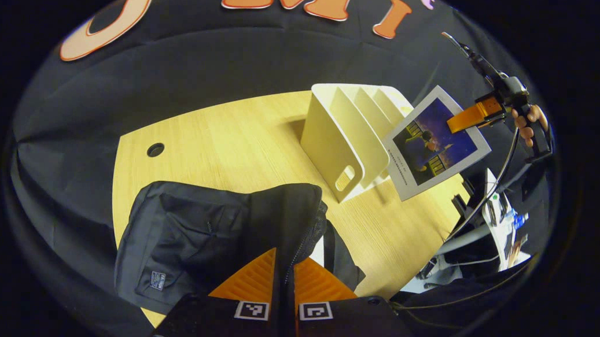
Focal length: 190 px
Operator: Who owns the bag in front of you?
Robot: I can't tell from the photo.
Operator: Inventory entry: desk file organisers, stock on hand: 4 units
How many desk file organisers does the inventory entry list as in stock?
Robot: 4 units
Operator: What's the straight distance from the black schoolbag @ (187, 234) over to the light wooden table @ (234, 141)? Reply in plain English.
Robot: I get 31.1cm.
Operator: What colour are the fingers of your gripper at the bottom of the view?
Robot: The gripper fingers are orange.
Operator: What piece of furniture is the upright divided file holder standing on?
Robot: A wooden table
